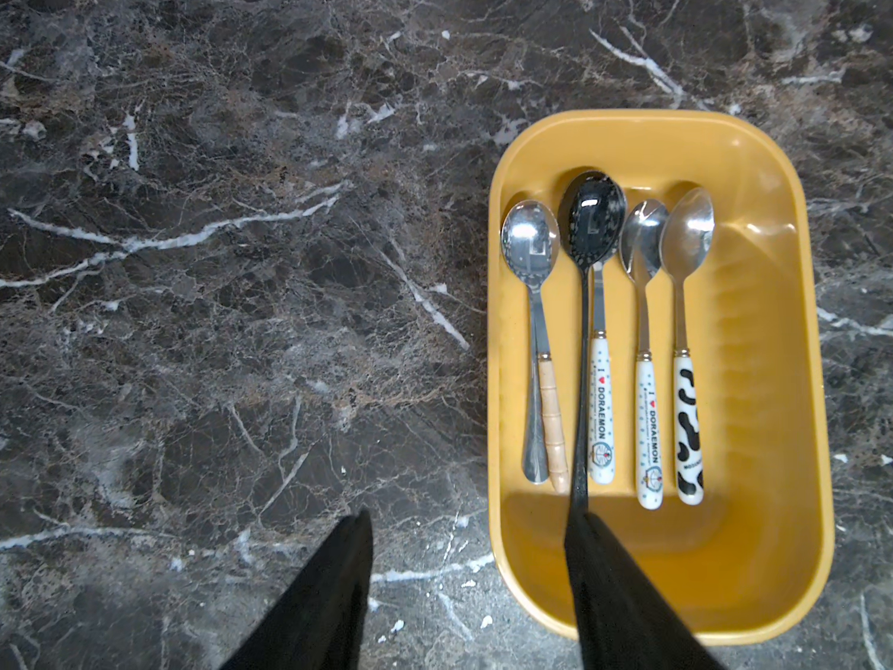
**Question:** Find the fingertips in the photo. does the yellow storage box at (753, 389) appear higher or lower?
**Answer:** higher

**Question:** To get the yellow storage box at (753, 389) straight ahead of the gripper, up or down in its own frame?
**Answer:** down

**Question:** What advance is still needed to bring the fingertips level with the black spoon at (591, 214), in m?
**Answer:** about 0.18 m

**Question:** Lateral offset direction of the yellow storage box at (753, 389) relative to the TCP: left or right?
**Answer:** right

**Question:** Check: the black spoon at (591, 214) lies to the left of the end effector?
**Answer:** nope

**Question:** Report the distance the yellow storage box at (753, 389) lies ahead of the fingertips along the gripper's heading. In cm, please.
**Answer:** about 12 cm

